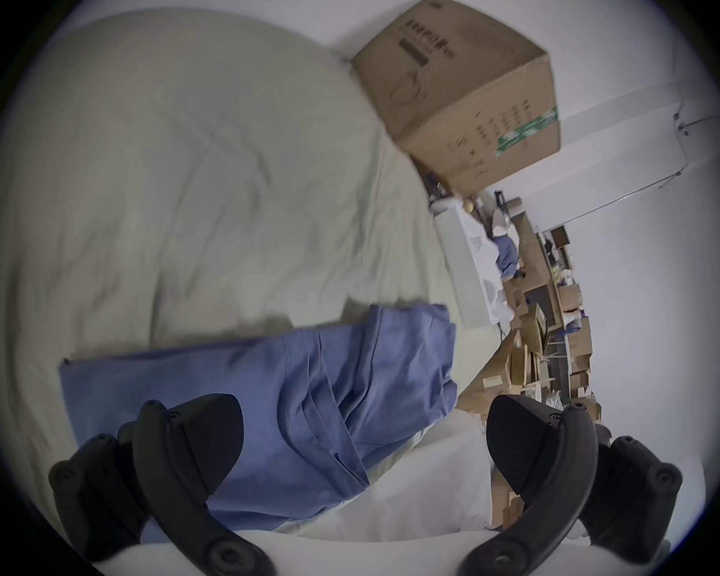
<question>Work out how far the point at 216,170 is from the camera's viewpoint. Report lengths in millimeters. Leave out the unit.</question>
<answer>181</answer>
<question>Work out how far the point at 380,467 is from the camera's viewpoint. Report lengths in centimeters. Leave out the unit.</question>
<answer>21.0</answer>
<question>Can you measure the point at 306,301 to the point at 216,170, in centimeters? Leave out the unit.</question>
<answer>16.9</answer>
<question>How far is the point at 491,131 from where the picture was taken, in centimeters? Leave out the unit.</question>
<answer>47.6</answer>
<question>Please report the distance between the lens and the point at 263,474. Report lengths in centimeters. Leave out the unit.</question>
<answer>12.6</answer>
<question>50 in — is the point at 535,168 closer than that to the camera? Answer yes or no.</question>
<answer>No.</answer>
